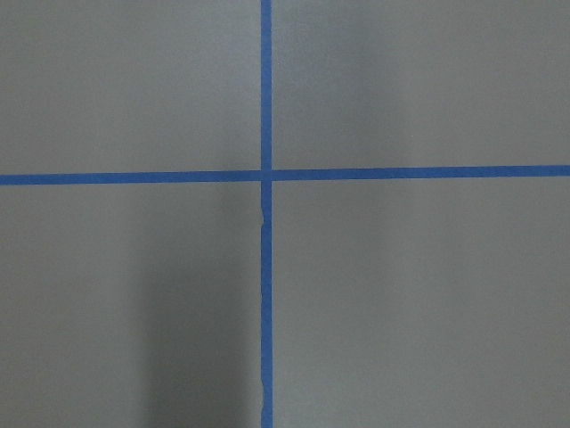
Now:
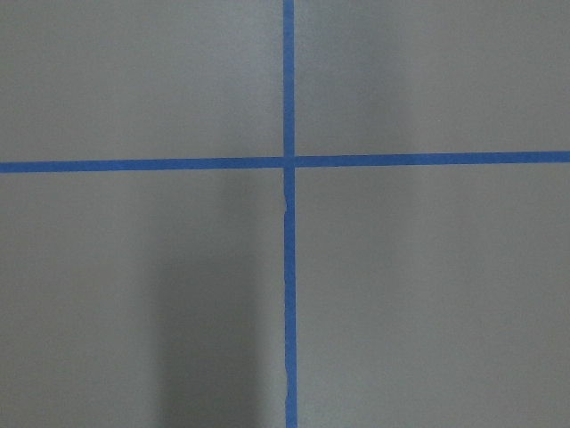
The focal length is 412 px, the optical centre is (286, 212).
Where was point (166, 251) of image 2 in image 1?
[145, 263]
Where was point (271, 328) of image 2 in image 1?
[248, 339]
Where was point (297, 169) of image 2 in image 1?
[274, 183]
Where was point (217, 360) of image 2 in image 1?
[195, 371]
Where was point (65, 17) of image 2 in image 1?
[47, 33]
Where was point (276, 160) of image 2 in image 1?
[254, 173]
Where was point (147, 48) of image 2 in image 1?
[128, 64]
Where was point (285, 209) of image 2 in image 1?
[262, 221]
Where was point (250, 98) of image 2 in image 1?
[229, 113]
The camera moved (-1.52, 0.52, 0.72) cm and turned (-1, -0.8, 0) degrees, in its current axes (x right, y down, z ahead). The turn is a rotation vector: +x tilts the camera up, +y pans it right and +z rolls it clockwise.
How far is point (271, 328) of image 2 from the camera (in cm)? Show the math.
In image 1: (248, 339)
Lens distortion: small
Without the rotation = (248, 339) rotated by (1, 0.8, 0) degrees = (254, 331)
Parallax in x = 254 - 271 = -17 px
Pixels from centre = 254 - 286 = -32 px
Depth = (focal length · move right - pixels from centre · move ahead) / parallax = (412 · (-1.52) - (-32) · 0.72) / (-17) = (-626.24 - (-23.04)) / (-17) = -603.2 / (-17) = 35.5 cm
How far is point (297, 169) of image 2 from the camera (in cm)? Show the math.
In image 1: (274, 183)
Lens distortion: small
Without the rotation = (274, 183) rotated by (1, 0.8, 0) degrees = (280, 176)
Parallax in x = 280 - 297 = -17 px
Pixels from centre = 280 - 286 = -6 px
Depth = (focal length · move right - pixels from centre · move ahead) / parallax = (412 · (-1.52) - (-6) · 0.72) / (-17) = (-626.24 - (-4.32)) / (-17) = -621.92 / (-17) = 36.6 cm
